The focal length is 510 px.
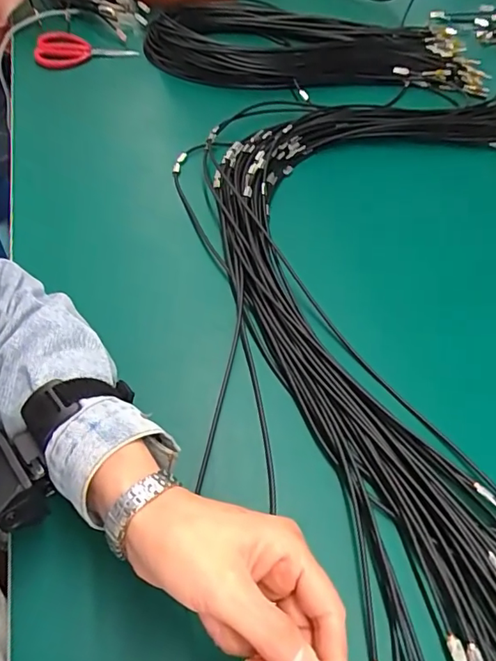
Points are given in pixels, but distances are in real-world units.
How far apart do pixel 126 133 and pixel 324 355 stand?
1.371 feet

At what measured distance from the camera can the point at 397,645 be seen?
1.091 ft

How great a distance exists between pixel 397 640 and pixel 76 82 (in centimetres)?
76.0

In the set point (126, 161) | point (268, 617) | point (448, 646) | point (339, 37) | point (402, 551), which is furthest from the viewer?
point (339, 37)

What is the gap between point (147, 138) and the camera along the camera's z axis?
64.2cm

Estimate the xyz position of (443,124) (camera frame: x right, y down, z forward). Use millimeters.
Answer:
(256, -270, 664)

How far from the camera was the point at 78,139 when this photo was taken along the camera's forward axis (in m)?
0.694

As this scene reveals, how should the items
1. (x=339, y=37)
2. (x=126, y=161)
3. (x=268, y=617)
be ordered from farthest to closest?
(x=339, y=37) > (x=126, y=161) > (x=268, y=617)

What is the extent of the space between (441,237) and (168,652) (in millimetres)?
567

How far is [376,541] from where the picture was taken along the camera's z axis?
0.367 metres

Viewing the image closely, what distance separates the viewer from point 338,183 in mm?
682

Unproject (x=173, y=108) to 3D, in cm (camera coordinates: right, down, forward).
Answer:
(-10.0, -29.9, 68.0)

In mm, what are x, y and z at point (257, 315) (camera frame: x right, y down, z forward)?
(9, -14, 471)

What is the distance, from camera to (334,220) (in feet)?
2.358

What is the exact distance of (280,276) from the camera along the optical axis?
0.478 m

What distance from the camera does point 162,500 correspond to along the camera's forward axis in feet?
0.840

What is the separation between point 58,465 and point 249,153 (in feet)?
1.454

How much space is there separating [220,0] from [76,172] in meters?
0.422

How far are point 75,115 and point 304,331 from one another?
48.5 cm

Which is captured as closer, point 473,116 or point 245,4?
point 473,116

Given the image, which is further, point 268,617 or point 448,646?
point 448,646

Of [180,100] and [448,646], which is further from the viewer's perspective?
[180,100]

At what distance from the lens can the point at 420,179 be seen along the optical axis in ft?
2.147
